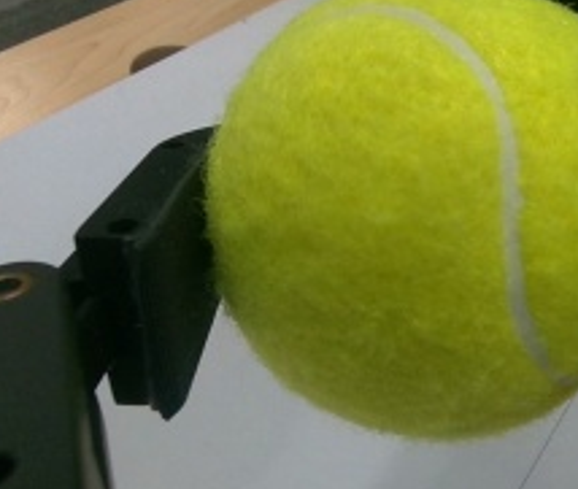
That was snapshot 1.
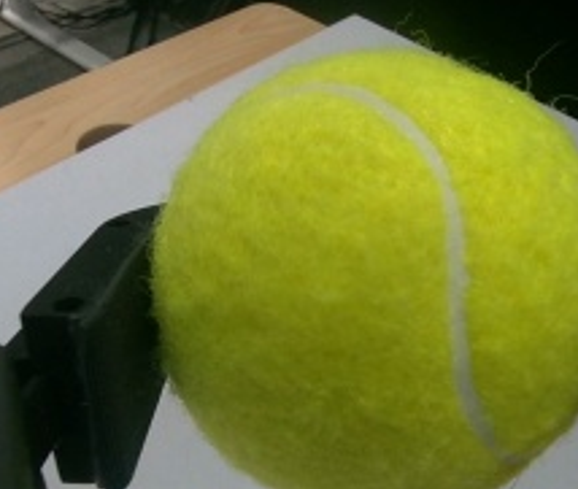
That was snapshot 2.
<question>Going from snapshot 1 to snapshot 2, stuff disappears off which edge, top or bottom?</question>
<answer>bottom</answer>
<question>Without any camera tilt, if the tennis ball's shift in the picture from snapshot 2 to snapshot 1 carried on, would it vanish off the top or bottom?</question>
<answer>top</answer>
